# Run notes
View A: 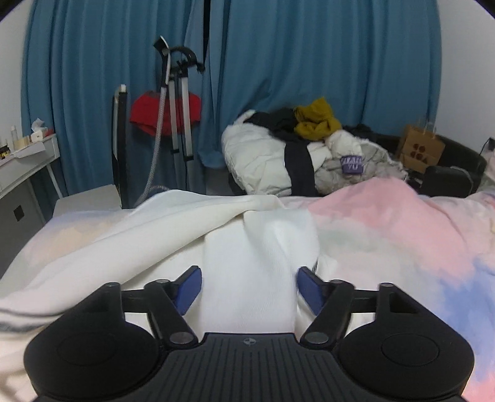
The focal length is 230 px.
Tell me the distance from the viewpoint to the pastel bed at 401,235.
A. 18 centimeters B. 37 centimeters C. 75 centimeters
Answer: B
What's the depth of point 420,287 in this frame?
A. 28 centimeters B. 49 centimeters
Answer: A
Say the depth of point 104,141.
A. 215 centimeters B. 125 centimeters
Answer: B
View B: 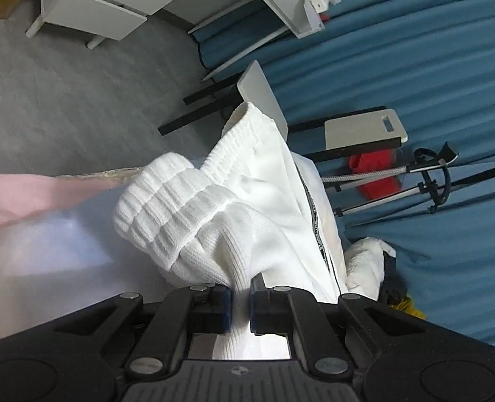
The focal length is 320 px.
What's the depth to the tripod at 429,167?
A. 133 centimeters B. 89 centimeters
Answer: A
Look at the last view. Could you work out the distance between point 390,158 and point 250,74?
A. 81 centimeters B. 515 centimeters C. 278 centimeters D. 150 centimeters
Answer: A
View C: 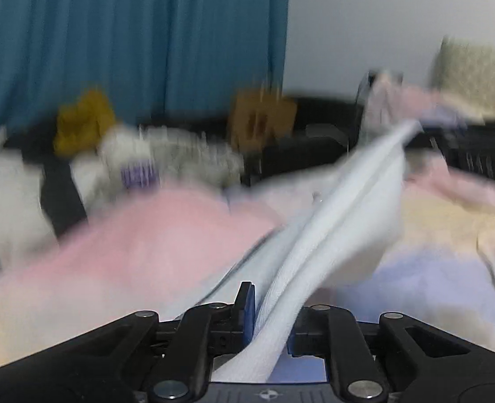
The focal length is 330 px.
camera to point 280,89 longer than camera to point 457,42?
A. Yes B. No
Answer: A
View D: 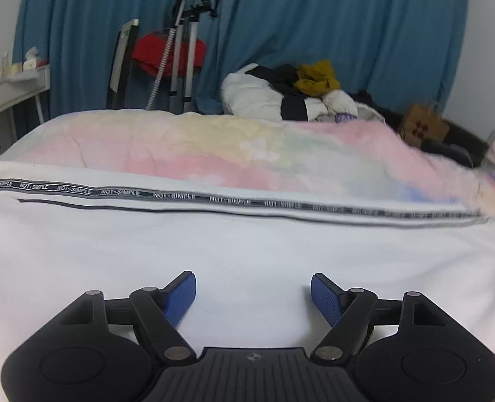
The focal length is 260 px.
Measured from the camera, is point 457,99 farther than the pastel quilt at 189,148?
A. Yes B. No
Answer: A
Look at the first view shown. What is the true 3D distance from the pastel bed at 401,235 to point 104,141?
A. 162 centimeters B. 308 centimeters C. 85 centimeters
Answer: A
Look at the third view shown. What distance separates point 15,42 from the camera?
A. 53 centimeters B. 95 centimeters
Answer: B
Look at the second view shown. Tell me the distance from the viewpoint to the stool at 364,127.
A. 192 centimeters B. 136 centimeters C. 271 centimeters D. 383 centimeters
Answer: B
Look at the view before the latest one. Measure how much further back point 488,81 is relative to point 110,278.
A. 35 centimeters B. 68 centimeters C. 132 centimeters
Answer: B
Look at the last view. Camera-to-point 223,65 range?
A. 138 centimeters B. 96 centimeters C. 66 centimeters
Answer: A
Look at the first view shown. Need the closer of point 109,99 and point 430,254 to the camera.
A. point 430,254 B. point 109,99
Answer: A
